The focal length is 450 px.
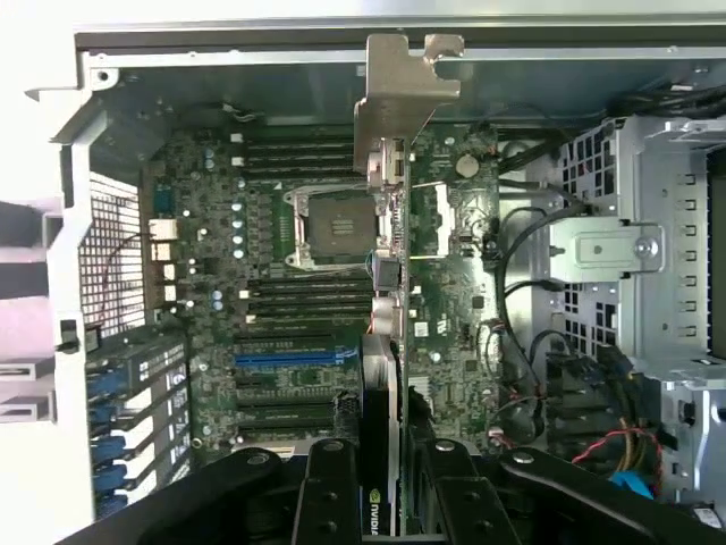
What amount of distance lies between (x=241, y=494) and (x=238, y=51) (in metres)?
0.24

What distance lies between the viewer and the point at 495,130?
40.2 centimetres

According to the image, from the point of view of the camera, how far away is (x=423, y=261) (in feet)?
1.32

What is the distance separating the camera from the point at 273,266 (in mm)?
399

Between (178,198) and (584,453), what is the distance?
1.261 feet

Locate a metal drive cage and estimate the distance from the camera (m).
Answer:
[635, 251], 0.328 m

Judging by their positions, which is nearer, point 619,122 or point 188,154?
point 619,122

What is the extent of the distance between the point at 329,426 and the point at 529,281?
22.8 cm

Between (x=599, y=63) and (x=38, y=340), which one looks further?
(x=38, y=340)

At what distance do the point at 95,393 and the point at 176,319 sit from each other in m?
0.12

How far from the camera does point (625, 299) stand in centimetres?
33.2

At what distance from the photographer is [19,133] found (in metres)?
0.41

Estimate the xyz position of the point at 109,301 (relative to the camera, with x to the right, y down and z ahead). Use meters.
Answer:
(-0.175, 0.016, 0.308)

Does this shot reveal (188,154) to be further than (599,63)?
Yes

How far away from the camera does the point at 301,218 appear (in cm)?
39.5

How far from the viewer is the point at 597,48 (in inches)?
10.02

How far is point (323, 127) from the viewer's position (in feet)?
1.30

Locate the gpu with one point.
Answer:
[386, 285]

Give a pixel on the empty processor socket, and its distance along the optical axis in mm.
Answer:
(335, 227), 398 mm

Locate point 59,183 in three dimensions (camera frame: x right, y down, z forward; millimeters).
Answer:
(-179, -56, 261)
